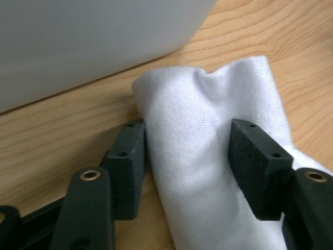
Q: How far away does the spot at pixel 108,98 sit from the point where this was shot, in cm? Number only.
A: 14
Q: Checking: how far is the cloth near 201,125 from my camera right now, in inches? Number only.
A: 4
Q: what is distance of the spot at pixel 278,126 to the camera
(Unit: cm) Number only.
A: 11
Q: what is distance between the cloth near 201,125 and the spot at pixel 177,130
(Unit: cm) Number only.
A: 1
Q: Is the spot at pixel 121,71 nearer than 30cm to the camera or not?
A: yes
